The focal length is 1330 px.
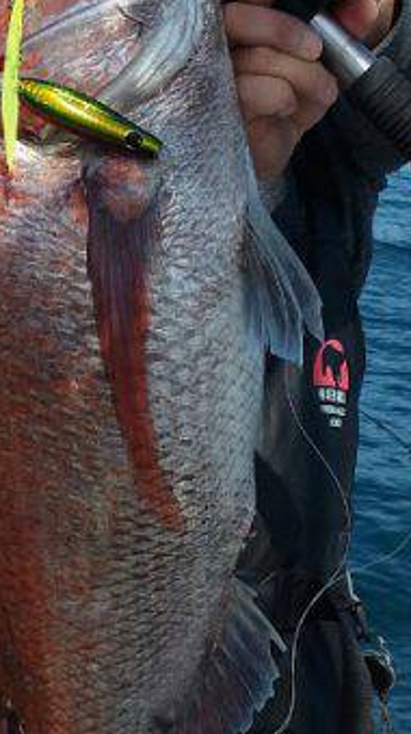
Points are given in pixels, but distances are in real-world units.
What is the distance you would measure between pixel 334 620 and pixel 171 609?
69 cm

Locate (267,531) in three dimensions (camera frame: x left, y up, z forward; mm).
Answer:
(-95, -255, 2085)

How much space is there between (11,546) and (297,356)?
1.31 feet

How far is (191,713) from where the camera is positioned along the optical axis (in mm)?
1655

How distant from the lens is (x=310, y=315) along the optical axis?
157 centimetres

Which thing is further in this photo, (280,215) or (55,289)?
(280,215)

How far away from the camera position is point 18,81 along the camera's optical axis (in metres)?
1.46

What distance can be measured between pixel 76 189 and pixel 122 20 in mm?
202

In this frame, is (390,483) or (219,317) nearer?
(219,317)

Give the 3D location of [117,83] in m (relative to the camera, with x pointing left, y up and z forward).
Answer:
(0.10, 0.32, 1.49)

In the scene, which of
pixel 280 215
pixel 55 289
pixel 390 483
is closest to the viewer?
pixel 55 289

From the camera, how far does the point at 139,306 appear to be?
1.48m

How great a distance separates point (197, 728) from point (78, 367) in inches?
19.4

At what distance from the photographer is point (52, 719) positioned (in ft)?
5.29

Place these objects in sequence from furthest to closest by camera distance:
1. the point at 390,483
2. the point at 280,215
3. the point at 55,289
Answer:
the point at 390,483, the point at 280,215, the point at 55,289

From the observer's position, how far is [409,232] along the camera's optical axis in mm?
22305

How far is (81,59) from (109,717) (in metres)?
0.78

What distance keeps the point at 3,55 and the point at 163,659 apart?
0.74 m

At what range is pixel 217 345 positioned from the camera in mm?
1532

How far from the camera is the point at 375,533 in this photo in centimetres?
961

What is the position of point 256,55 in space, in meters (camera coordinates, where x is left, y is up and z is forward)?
(-0.06, 0.38, 1.60)

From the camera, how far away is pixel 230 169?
1.55 meters

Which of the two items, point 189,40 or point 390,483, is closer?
point 189,40
